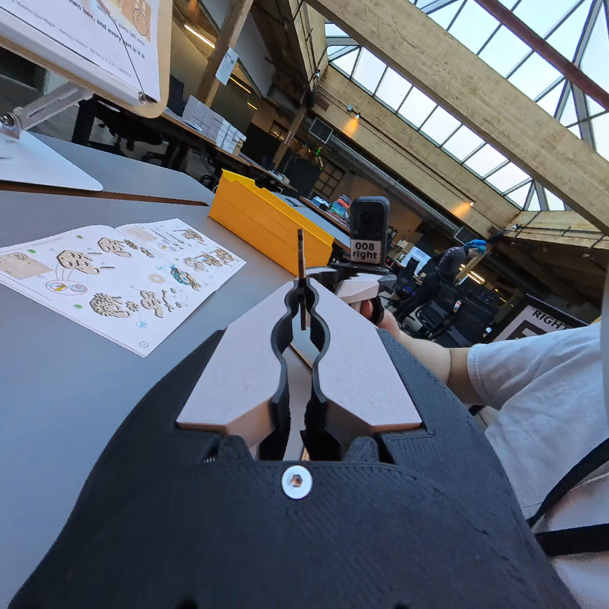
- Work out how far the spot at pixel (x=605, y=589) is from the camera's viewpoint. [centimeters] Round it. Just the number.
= 20
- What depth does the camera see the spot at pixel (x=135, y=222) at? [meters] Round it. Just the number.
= 0.36
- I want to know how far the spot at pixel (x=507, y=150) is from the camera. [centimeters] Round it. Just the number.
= 365
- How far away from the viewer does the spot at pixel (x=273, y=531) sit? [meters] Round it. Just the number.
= 0.04
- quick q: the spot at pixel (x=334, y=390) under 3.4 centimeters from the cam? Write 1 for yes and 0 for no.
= 0
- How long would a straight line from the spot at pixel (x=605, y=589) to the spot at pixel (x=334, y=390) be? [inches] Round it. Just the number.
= 13
